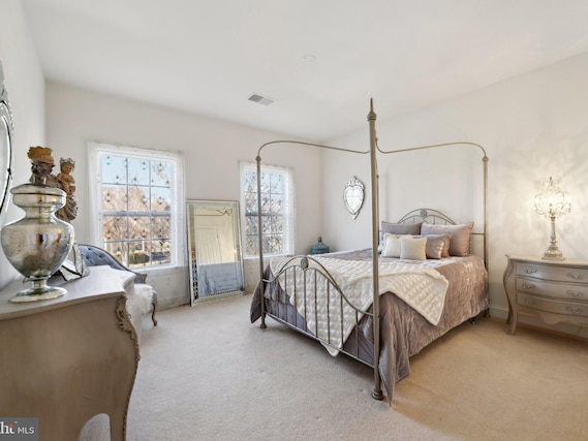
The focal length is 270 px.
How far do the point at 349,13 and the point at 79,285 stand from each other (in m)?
2.49

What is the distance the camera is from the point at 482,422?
58.8 inches

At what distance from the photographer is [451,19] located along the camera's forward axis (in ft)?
6.80

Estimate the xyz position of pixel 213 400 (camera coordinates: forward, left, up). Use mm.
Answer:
(1734, 522, -1164)

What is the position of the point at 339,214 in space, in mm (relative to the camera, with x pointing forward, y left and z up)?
(5012, -856, 118)

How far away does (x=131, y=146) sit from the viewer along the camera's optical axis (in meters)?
3.44

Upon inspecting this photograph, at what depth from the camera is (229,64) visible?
2.69m

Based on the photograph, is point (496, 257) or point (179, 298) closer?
point (496, 257)

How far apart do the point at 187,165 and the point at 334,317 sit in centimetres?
298

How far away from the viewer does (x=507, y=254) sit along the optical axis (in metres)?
2.94

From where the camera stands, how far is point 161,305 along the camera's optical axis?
3.60m

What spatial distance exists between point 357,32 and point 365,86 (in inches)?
36.9

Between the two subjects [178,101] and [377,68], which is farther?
[178,101]

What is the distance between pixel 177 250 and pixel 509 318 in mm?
4134

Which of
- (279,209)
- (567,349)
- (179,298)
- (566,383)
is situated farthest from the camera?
(279,209)

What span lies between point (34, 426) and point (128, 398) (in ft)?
1.00

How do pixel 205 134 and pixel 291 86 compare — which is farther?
pixel 205 134

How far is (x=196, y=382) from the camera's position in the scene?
192 cm

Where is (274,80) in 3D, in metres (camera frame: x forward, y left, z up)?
(2.99, 0.22, 1.58)

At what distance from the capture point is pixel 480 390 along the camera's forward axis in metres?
1.77

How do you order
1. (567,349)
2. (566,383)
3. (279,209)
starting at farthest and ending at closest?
(279,209) → (567,349) → (566,383)

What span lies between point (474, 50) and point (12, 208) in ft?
12.4

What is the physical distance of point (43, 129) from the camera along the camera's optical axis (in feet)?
9.17
